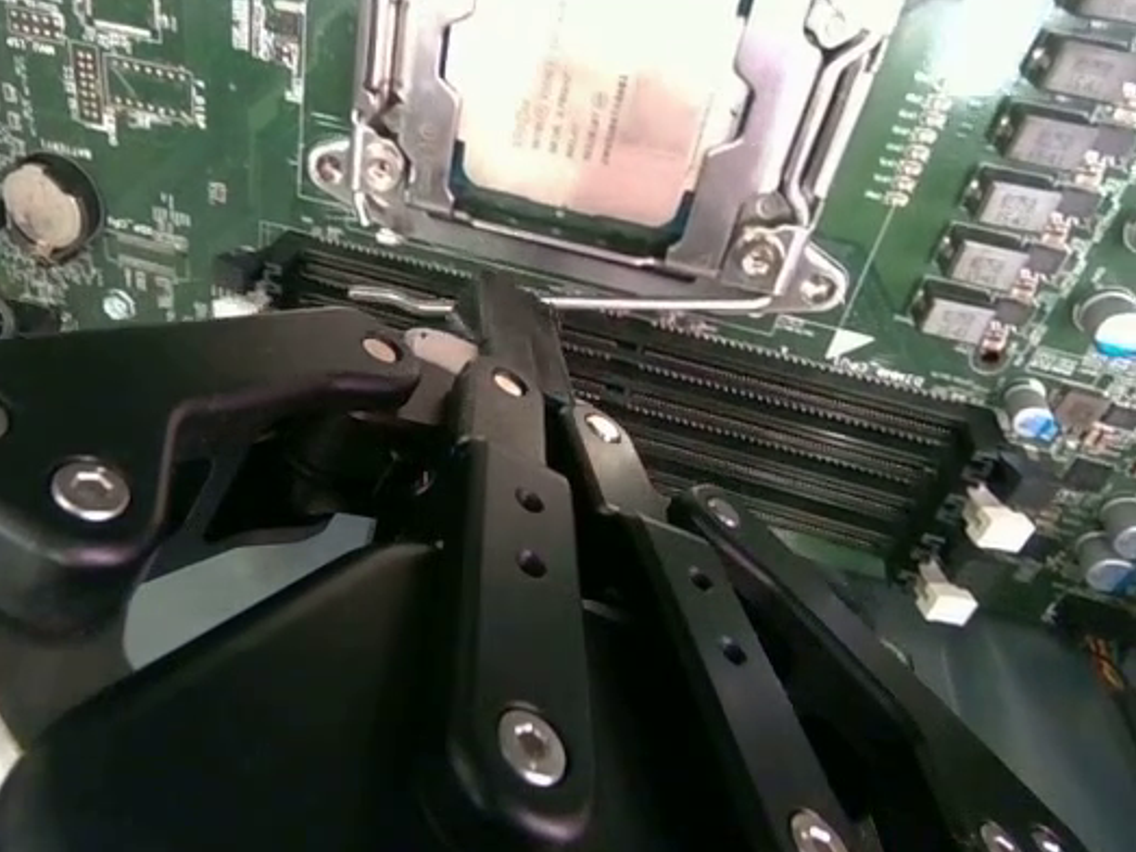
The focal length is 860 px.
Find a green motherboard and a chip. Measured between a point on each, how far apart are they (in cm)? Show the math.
Green motherboard: at (148, 27), depth ≈ 16.8 cm
Chip: at (598, 90), depth ≈ 14.1 cm
Offset in the image plane ≈ 8.6 cm
Depth offset = 16.8 - 14.1 = 2.7 cm
Distance = sqrt(offset in the image plane^2 + depth offset^2) = sqrt(8.6^2 + 2.7^2) = 9.0 cm
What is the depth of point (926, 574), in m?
0.17
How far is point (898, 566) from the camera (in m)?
0.17
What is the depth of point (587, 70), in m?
0.14
